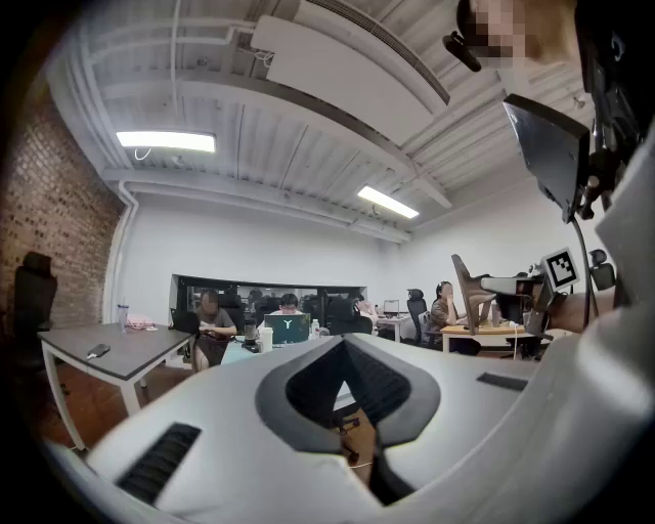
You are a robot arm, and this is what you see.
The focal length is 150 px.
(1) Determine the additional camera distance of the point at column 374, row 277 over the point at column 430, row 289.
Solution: 68 cm
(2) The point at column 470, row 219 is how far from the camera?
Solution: 218 cm
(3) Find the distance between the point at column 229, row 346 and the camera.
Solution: 90 cm
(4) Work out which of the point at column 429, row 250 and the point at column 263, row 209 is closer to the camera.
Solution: the point at column 263, row 209
